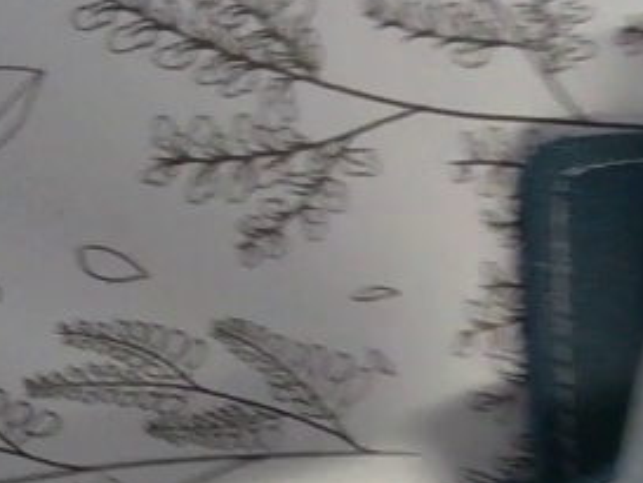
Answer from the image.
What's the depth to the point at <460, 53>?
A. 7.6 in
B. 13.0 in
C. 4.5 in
C
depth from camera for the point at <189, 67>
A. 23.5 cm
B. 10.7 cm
B
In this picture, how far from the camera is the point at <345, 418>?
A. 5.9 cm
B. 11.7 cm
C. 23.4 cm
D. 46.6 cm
B
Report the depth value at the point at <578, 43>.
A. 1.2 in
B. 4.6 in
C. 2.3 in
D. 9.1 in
B
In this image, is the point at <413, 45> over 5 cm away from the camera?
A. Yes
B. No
A
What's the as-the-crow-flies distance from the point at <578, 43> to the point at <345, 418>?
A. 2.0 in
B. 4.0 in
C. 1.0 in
A
